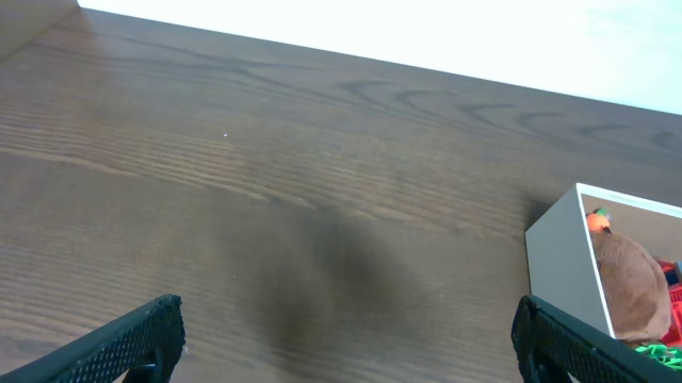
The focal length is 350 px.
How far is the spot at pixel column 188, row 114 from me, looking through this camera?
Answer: 49.3 centimetres
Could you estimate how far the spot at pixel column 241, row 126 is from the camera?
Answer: 48.9 centimetres
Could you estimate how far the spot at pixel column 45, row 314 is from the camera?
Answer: 31.5 centimetres
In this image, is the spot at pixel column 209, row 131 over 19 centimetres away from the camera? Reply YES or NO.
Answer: YES
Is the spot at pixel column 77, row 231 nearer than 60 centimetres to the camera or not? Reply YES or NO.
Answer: YES
